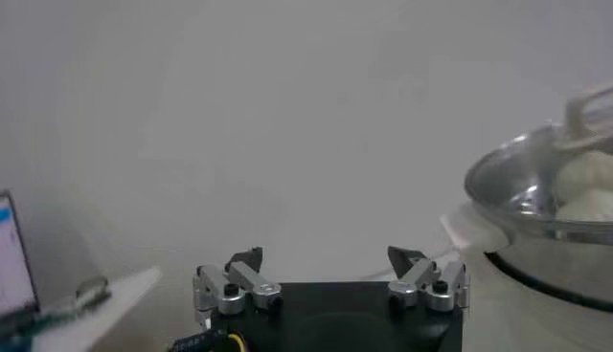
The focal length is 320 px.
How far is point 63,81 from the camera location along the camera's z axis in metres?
0.64

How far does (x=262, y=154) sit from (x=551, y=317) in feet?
1.64

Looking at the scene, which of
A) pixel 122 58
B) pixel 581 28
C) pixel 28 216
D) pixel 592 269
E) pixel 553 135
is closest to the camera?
pixel 592 269

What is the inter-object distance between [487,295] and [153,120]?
2.096 feet

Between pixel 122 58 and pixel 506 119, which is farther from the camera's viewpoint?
pixel 122 58

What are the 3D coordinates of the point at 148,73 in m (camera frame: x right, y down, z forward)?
(-0.318, -0.209, 0.618)

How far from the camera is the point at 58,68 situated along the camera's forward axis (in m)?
0.64

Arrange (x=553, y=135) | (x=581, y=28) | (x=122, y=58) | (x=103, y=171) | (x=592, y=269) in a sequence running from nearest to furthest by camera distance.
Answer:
1. (x=592, y=269)
2. (x=553, y=135)
3. (x=581, y=28)
4. (x=122, y=58)
5. (x=103, y=171)

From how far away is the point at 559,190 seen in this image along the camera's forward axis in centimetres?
36.9

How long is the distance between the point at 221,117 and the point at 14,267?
1.628ft

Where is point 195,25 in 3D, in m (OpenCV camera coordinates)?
(-0.214, -0.289, 0.588)

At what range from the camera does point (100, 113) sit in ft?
2.13

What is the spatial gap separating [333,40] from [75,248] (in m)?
0.74

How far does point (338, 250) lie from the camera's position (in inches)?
26.00

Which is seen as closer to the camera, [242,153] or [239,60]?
[239,60]

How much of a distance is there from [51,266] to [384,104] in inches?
33.56

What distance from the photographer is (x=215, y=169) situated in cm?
64.8

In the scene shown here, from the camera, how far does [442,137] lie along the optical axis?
587 millimetres

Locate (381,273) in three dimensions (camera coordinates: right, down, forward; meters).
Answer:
(0.151, 0.197, 0.658)

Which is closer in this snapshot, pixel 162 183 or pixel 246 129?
pixel 246 129

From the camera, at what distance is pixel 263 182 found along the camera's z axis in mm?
643

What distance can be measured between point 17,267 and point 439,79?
0.87m

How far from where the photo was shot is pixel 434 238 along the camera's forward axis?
63.4 centimetres
